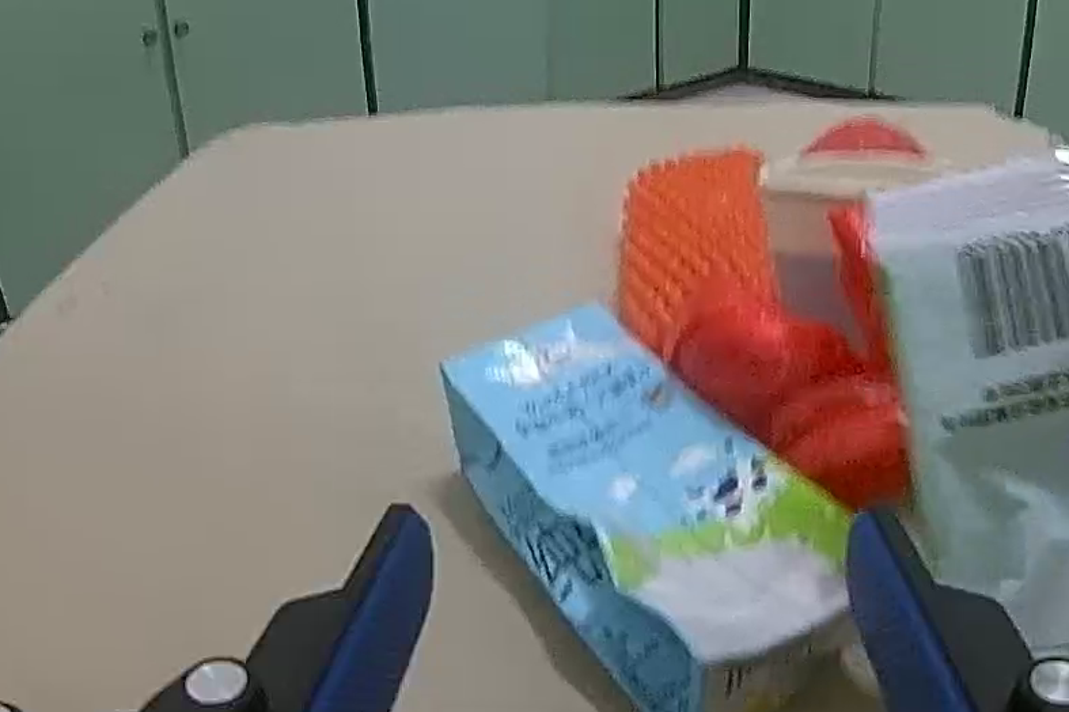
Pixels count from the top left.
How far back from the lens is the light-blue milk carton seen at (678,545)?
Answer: I'd estimate 16.2 cm.
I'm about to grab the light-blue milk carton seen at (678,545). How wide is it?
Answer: 5.6 cm, roughly.
